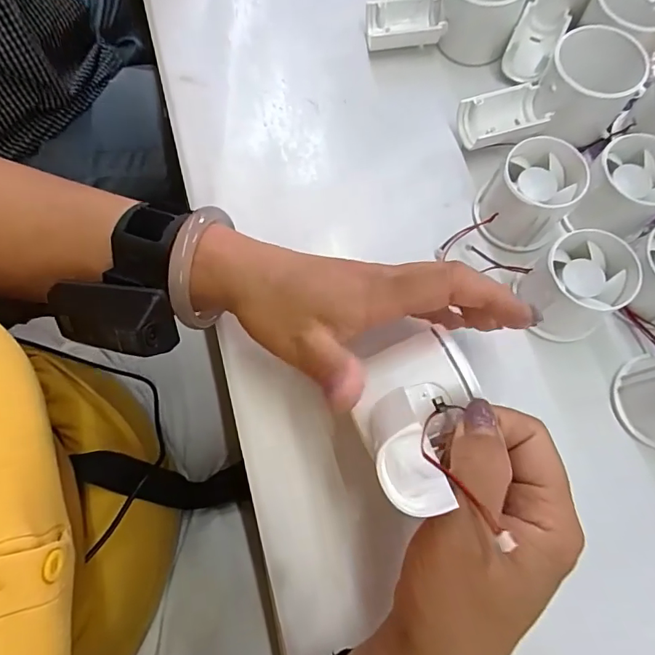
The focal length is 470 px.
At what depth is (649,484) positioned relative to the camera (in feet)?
0.915

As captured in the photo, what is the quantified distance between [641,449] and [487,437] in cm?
17.0

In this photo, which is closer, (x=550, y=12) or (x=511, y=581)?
(x=511, y=581)

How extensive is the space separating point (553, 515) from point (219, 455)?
0.342 m

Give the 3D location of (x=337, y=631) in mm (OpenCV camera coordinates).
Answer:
(5, 153, 234)

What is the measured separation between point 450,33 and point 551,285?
8.77 inches

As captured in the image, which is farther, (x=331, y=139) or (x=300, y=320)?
(x=331, y=139)

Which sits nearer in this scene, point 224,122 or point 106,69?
point 224,122

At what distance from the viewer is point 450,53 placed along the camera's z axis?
0.369m

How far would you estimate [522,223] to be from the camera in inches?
11.72

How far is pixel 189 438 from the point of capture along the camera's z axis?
44.3 cm

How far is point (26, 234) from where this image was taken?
10.33 inches

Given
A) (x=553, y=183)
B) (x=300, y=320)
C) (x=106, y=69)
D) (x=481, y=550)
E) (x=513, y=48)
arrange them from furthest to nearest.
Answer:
(x=106, y=69) > (x=513, y=48) > (x=553, y=183) > (x=300, y=320) > (x=481, y=550)

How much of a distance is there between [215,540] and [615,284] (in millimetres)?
368

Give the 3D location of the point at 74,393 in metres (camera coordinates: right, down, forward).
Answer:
(-0.189, 0.050, 0.350)

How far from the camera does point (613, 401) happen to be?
29.1 centimetres

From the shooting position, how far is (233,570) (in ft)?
1.278

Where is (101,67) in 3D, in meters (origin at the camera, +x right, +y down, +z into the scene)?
(-0.267, -0.308, 0.554)

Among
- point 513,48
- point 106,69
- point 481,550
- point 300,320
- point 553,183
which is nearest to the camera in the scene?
point 481,550

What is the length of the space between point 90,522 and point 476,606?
24.6 cm

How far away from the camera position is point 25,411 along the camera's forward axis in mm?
219

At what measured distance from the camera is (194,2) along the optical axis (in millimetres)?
386

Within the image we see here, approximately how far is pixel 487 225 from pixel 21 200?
0.940ft
